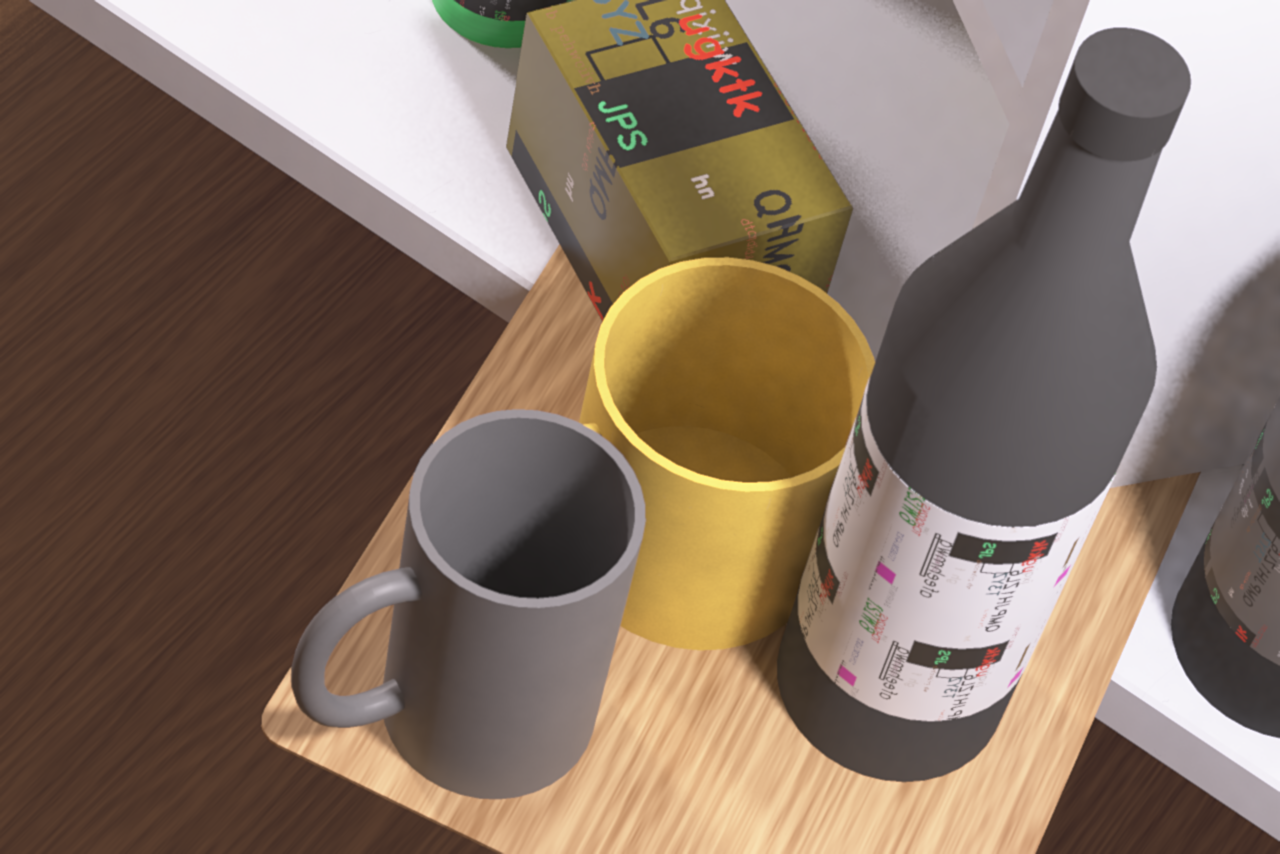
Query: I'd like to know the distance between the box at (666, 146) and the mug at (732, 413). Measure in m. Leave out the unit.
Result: 0.093
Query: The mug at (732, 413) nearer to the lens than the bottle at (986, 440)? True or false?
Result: false
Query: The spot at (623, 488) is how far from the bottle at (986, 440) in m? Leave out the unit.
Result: 0.122
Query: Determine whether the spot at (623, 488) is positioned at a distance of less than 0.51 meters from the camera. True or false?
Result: false
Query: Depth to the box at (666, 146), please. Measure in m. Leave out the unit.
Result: 1.052
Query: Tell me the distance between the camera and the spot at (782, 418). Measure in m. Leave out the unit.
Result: 1.051
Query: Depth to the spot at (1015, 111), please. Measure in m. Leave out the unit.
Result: 0.913
